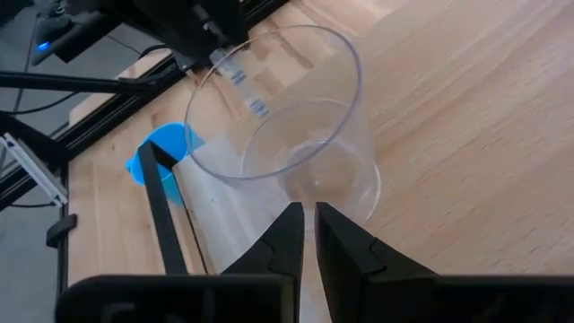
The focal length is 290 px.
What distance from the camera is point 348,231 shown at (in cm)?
8.0

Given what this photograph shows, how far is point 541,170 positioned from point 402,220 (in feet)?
0.224

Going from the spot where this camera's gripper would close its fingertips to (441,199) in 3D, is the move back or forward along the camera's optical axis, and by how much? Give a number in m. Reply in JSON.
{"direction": "forward", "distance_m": 0.038}

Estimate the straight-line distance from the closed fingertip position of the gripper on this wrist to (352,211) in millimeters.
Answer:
58

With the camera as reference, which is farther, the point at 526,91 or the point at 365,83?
the point at 365,83

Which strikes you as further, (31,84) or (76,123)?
(76,123)

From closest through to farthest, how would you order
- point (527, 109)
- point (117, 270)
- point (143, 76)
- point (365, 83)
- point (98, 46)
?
point (527, 109) → point (365, 83) → point (117, 270) → point (143, 76) → point (98, 46)

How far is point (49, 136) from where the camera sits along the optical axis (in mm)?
599

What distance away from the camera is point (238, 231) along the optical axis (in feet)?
0.598

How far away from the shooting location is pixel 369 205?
160 mm

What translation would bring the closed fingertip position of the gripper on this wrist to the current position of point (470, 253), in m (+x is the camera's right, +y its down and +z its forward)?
(0.074, 0.022, 0.021)

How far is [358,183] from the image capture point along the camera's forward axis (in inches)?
6.52

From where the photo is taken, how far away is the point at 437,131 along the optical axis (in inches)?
6.56

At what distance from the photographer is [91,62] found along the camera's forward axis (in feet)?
2.710

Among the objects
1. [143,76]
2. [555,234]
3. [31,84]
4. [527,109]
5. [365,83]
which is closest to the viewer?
[555,234]

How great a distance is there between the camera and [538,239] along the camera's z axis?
0.407 feet

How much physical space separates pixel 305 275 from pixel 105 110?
1.984 ft

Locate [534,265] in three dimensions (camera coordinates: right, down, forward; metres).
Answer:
(0.105, 0.042, 0.120)

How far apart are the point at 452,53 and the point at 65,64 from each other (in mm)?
1061

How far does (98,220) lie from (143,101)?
240mm

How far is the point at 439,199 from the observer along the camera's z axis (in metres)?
0.147

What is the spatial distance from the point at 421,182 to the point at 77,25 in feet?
3.283

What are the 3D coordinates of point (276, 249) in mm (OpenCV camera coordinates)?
(-2, 20, 68)

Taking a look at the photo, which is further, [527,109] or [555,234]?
[527,109]

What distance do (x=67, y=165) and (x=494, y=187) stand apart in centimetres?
69.4

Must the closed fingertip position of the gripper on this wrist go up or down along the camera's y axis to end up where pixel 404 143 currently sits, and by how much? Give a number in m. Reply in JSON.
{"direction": "up", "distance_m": 0.031}

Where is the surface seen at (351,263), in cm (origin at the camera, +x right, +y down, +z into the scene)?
(1.6, 2.4, 6.9)
